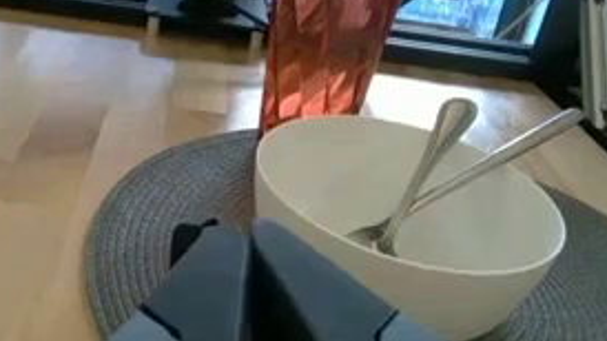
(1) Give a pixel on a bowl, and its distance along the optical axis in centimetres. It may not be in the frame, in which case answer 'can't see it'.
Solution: column 417, row 224, 44.8 centimeters
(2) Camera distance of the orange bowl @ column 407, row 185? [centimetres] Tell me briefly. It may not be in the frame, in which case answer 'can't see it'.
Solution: can't see it
